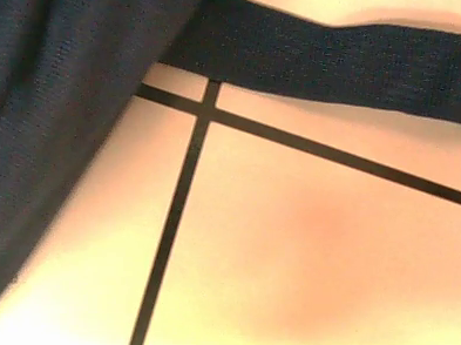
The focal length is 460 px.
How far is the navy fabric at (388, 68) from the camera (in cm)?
13.4
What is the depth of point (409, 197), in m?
0.14
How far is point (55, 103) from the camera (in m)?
0.10
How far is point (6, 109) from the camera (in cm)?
10.3
